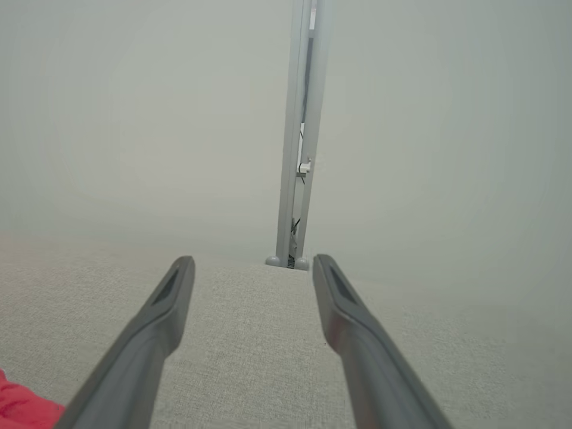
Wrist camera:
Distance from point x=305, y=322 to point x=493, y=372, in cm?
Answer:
~18.7 centimetres
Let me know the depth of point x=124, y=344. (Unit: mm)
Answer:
~63 millimetres
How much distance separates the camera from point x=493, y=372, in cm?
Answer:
~29.7 centimetres
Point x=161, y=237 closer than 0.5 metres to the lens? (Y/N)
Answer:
N
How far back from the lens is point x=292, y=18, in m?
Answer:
~0.613 metres
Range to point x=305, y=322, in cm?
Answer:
~33.0 centimetres
